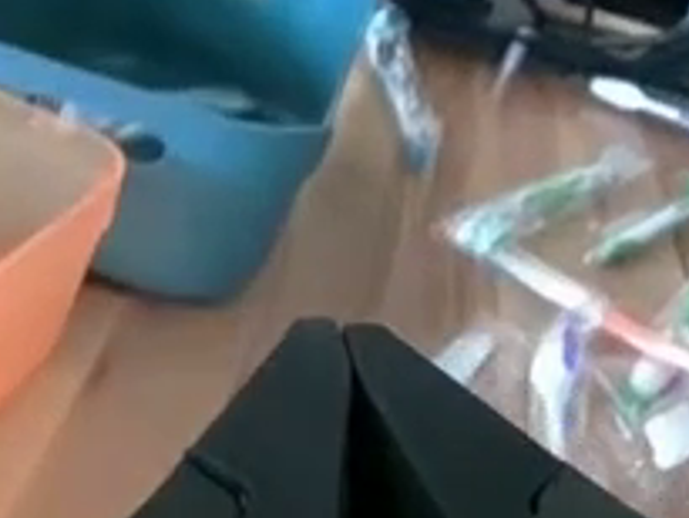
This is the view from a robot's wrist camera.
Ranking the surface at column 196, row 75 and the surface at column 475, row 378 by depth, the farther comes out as the surface at column 196, row 75.
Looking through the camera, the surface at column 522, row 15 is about 711 mm away.
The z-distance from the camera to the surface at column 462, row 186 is 523 mm.
